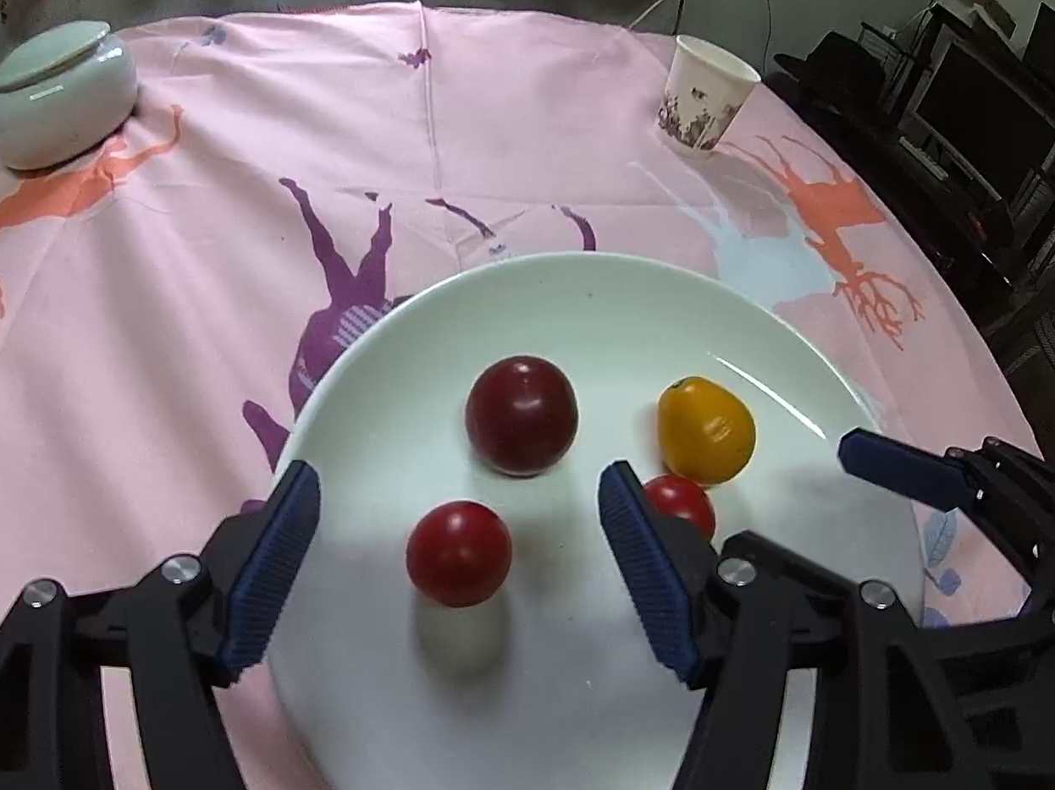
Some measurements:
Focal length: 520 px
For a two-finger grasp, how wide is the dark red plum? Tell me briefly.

I'd say 0.038 m.

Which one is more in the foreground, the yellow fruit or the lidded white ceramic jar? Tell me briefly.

The nearer one is the yellow fruit.

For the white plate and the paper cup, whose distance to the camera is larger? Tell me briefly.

The paper cup, by depth.

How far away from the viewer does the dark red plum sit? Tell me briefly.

0.165 m from the camera.

